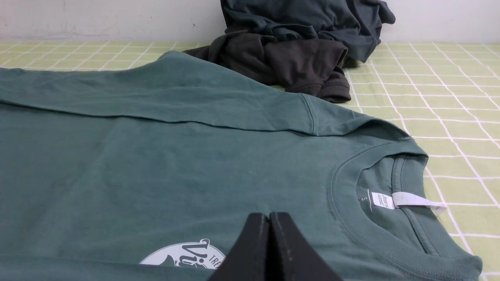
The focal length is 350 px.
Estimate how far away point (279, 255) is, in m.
0.087
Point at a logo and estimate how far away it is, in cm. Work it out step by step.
Position in the image: (191, 254)
Opposite edges: (182, 266), (183, 242)
Size in the image = √((183 − 182)² + (266 − 242)²) = 24 px
Real size ≈ 2.0 cm
Distance from the camera = focal length × real size ÷ size in the image = 350 × 2.0 ÷ 24 = 29.2 cm
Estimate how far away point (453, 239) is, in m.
0.291
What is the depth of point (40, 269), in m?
0.277
